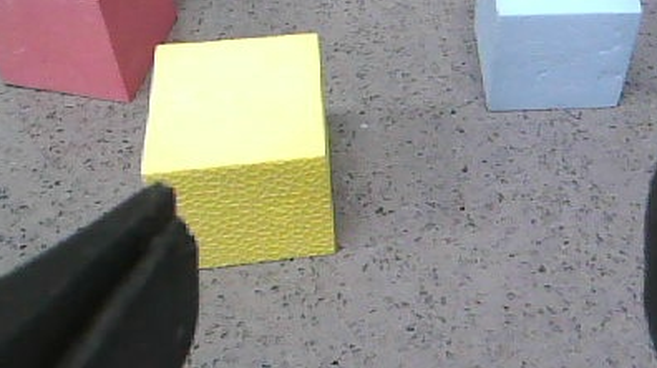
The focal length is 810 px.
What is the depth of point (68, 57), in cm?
35.0
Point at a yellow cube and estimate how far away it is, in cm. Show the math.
Pixel: (236, 125)
Endpoints: (225, 40), (243, 263)
Size in pixels = √((243 - 225)² + (263 - 40)²) = 224 px
Physical size ≈ 8.4 cm
Depth = focal length · physical size / size in pixels = 810 · 8.4 / 224 = 30.4 cm
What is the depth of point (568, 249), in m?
0.319
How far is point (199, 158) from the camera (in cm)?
27.0
